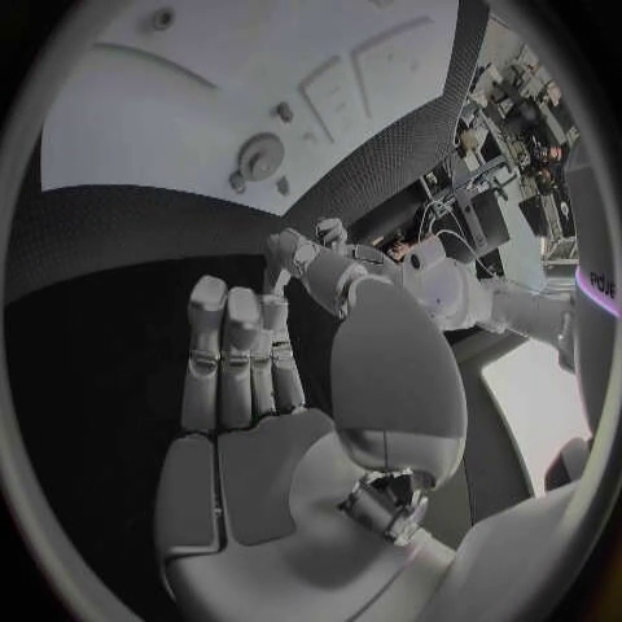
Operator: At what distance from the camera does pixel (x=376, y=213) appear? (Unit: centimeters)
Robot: Roughly 117.5 centimeters
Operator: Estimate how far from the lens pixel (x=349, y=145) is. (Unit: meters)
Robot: Roughly 0.245 meters
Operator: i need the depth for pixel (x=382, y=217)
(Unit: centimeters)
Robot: Roughly 117.3 centimeters
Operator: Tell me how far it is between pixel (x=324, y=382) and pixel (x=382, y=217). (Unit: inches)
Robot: Roughly 42.0 inches
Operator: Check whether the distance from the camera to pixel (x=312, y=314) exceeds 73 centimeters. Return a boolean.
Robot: True
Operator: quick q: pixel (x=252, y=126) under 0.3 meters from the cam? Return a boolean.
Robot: True
